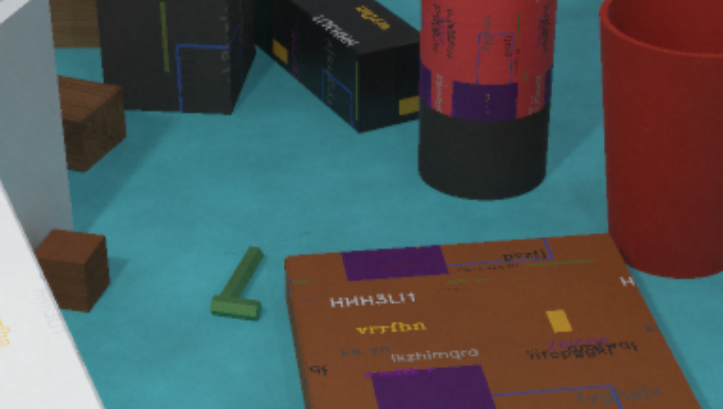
1. Looking at this photo, what's the depth of the box at <332, 34>? Tell me briefly.
I'd say 79.4 centimetres.
2. Compute the norm of the vector from the hex key at <236, 287> to the book at <507, 400>. Tell me briefly.
Looks like 14.1 centimetres.
3. So is the block at <74, 268> further from the camera than 30 centimetres, would you say? (Y/N)
Y
4. Can you measure the box at <332, 34> to the block at <74, 268>? Tell me briefly.
Roughly 21.0 centimetres.
5. Let me check the distance from the spot at <59, 10> to the spot at <665, 406>. Tell me briefly.
Around 44.7 centimetres, point to point.
6. Depth to the spot at <59, 10>, please. Tell me briefly.
Somewhere near 87.5 centimetres.
7. distance from camera to the book at <507, 400>? Tell me briefly.
Maybe 56.8 centimetres.
